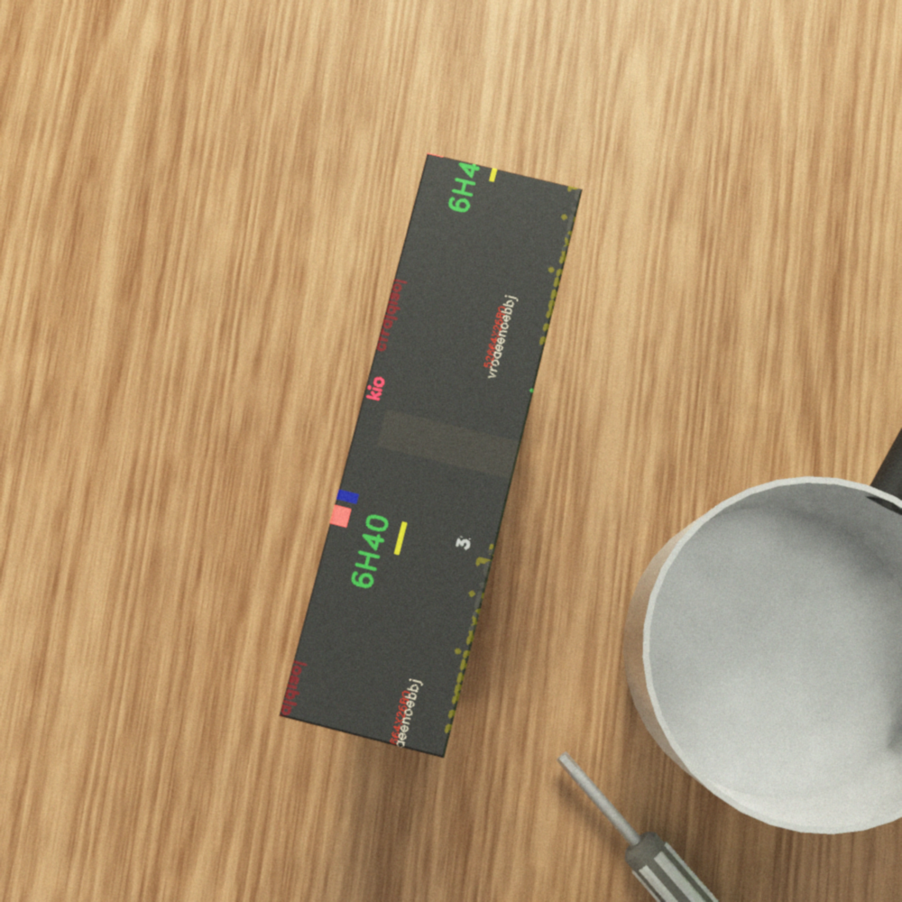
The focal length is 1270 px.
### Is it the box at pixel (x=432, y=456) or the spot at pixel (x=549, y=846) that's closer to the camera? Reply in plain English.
The box at pixel (x=432, y=456) is in front.

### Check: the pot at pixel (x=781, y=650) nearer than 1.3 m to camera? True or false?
true

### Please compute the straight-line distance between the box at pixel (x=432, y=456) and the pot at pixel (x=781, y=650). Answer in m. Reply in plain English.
Straight line: 0.359 m.

